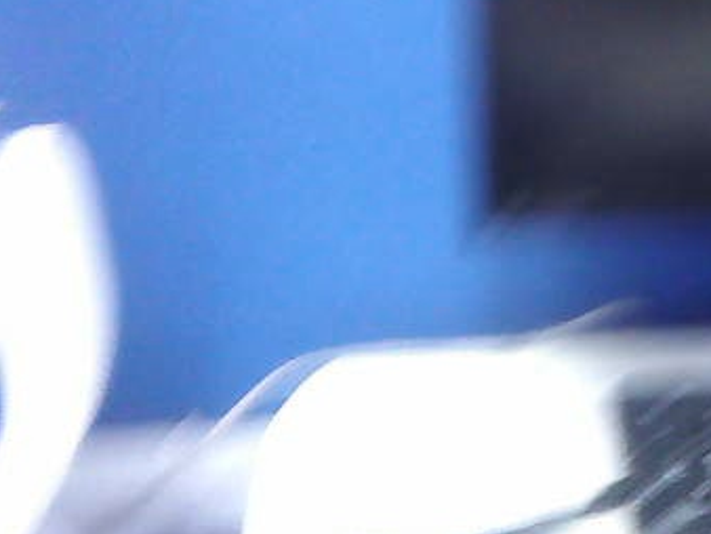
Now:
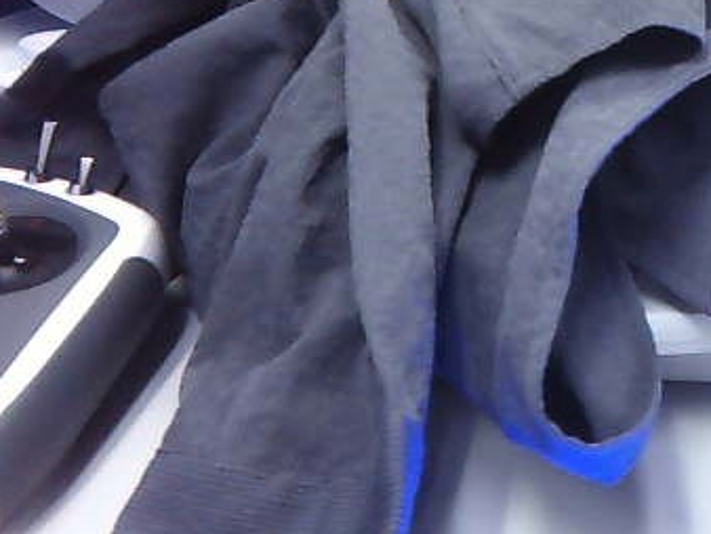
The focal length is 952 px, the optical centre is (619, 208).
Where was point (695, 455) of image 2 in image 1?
out of view
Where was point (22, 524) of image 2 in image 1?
out of view
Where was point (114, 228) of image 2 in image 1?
out of view
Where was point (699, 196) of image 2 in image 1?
out of view
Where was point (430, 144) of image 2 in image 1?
out of view
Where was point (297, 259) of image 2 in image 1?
out of view
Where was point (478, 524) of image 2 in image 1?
out of view
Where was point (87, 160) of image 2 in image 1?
out of view
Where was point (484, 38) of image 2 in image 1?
out of view
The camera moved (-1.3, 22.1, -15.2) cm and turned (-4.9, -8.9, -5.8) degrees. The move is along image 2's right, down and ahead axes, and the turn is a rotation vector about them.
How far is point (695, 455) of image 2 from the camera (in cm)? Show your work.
Same point in image 1: out of view, so can't triangulate
Depth by eye ≈ 32.2 cm
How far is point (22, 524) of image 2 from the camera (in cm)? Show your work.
Same point in image 1: out of view, so can't triangulate
Depth by eye ≈ 28.3 cm
